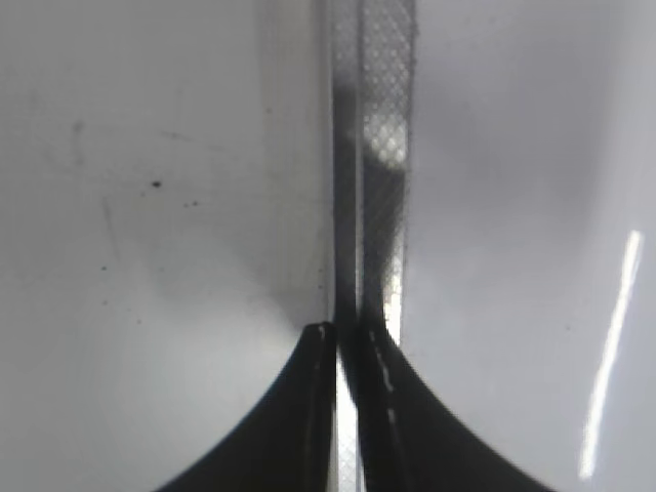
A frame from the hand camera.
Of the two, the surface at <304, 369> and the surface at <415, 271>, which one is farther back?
the surface at <415, 271>
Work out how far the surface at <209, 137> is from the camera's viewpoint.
approximately 4.2 in
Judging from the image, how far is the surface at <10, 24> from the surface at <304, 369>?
approximately 3.4 in
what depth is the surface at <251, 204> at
approximately 4.4 in
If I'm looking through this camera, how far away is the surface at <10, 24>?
approximately 3.8 in
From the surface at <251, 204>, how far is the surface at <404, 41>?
approximately 1.8 in
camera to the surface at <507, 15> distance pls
approximately 3.8 in
